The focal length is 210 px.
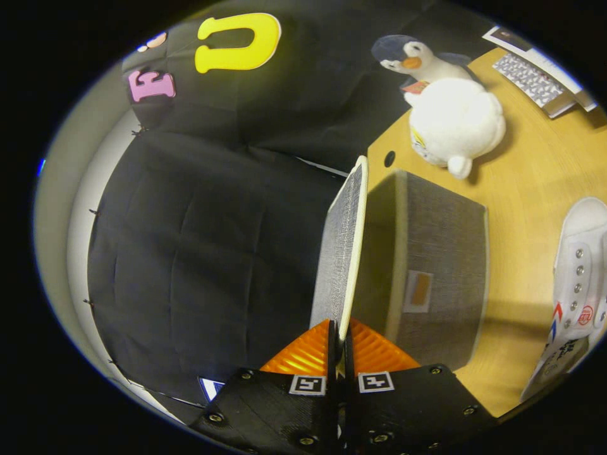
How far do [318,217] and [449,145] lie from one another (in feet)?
2.563

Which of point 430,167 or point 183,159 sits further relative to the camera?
point 183,159

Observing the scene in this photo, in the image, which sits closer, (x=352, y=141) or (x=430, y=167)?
(x=430, y=167)

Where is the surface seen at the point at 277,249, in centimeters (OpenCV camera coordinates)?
(-12.0, 11.4, 92.3)

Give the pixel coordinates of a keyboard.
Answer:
[530,78]

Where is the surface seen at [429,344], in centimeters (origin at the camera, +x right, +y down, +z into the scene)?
(11.4, 12.8, 14.0)

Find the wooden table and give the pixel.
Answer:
(533,170)

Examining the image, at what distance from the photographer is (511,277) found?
14.7 cm

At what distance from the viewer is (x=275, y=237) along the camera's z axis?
3.064 feet

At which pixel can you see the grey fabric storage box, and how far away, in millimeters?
(438,265), 159 millimeters

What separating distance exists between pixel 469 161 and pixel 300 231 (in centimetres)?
79.5

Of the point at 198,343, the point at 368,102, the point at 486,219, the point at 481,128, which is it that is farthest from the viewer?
the point at 198,343

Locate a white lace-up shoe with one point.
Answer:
[583, 272]

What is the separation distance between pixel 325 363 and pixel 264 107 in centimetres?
84.5

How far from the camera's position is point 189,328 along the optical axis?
75.0 centimetres

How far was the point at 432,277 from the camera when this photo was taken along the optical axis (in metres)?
0.155

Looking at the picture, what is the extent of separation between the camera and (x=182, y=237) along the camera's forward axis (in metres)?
0.849

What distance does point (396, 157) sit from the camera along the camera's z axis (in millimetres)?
512

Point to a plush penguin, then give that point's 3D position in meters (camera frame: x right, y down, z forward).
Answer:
(447, 108), at (0.180, -0.189, 0.181)

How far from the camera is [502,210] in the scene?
17.8 cm

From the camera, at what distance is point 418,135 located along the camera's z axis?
10.32 inches

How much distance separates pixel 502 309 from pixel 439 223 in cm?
16.2
